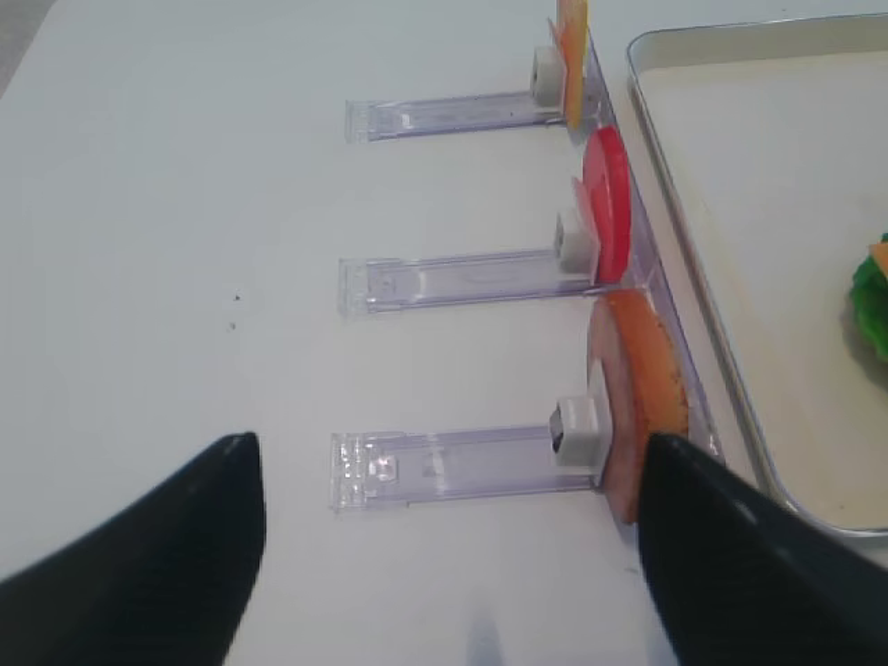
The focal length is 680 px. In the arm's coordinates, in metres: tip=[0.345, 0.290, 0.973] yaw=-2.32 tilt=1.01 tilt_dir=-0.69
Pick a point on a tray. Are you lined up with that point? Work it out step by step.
Tray: at (763, 114)
Spot straight below the gripper: (491, 647)
Gap right in the picture ≈ 0.186 m
Gap up in the picture ≈ 0.297 m
Picture right, in the arm's axes = (cos(yaw), sin(yaw)) = (cos(-2.32), sin(-2.32)) = (-0.681, -0.732)
Picture up, in the arm's axes = (-sin(yaw), cos(yaw)) = (0.732, -0.681)
Move = gap right × picture right + gap up × picture up = 0.186 × (-0.681, -0.732) + 0.297 × (0.732, -0.681) = (0.091, -0.338) m
Target = tip + move = (0.345, 0.290) + (0.091, -0.338) = (0.436, -0.048) m
Length of the move = √(0.091² + (-0.338)²) = 0.350 m
Lined up (within 0.02 m)? 0.350 ≥ 0.02, so no
